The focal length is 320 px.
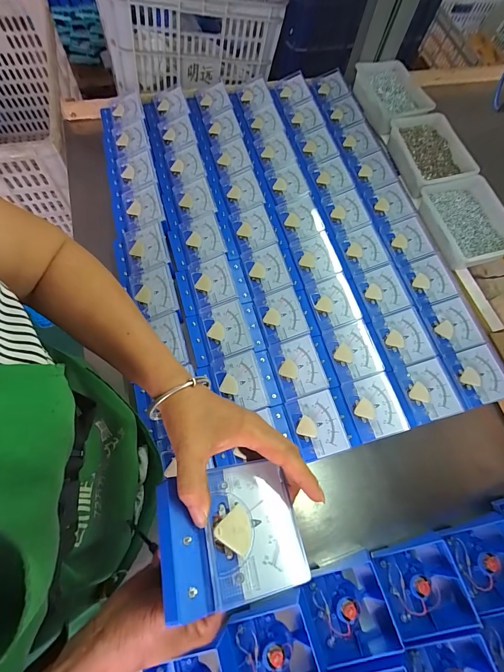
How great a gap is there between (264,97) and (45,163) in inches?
19.73

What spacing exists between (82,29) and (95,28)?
0.181 ft

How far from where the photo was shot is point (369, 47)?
686 mm

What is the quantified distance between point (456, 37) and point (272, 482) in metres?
1.59

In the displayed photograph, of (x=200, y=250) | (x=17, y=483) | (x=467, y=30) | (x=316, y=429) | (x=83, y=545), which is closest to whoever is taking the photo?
(x=17, y=483)

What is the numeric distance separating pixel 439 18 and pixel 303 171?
1.26 m

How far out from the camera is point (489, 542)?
43.1 centimetres

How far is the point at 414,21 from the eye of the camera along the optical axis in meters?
0.75

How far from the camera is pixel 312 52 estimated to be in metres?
0.78

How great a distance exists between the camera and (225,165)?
629 mm

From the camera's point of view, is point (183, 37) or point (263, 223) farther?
point (183, 37)

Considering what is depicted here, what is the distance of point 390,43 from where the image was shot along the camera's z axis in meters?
0.69

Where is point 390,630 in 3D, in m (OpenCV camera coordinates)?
(0.171, 0.364, 0.391)

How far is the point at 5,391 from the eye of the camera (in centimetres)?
16.6

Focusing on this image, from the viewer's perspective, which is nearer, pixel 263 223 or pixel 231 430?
pixel 231 430

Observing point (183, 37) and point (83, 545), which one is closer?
point (83, 545)

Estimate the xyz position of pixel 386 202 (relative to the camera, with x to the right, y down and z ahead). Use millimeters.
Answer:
(264, -262, 624)

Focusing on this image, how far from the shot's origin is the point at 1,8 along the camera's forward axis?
82.2 centimetres

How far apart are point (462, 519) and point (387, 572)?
0.467 feet

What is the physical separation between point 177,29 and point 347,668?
1138mm

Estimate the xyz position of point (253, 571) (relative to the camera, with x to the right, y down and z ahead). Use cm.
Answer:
(0.1, 16.9, 22.8)

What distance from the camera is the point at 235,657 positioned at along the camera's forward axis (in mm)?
364

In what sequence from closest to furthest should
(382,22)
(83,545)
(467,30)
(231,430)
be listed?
1. (231,430)
2. (83,545)
3. (382,22)
4. (467,30)
